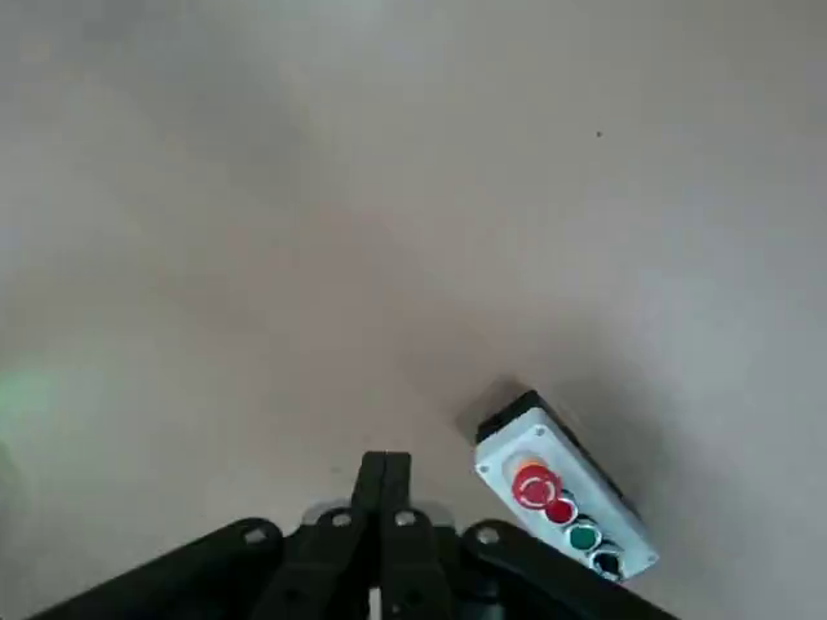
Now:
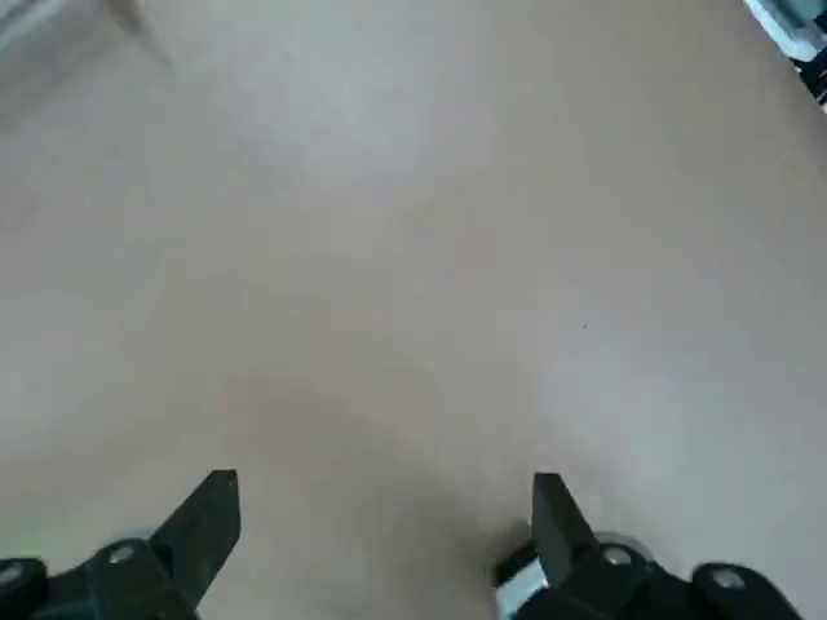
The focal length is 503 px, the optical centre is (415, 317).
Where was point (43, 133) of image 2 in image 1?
out of view
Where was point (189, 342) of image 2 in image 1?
[123, 153]
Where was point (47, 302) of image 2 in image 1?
out of view
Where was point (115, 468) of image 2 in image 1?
[58, 297]
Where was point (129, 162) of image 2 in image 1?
out of view
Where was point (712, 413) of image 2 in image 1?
[745, 261]
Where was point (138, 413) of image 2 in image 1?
[76, 236]
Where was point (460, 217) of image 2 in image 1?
out of view
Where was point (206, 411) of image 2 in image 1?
[147, 235]
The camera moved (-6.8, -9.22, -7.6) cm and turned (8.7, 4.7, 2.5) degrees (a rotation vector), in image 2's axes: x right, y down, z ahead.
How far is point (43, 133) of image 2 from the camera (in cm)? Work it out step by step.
Same point in image 1: out of view, so can't triangulate
Estimated depth ≈ 48.0 cm
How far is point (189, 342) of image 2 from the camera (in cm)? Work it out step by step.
Same point in image 1: (123, 153)
Lens distortion: small
With the camera's turn undone = (123, 153) rotated by (-8.7, -4.7, -2.5) degrees = (71, 242)
Parallax in x = 71 - 189 = -118 px
Pixels from centre = 71 - 415 = -344 px
Depth = (focal length × move right - pixels from centre × move ahead) / parallax = (503 × (-6.8) - (-344) × (-7.6)) / (-118) = (-3420.4 - 2614.4) / (-118) = -6034.8 / (-118) = 51.1 cm
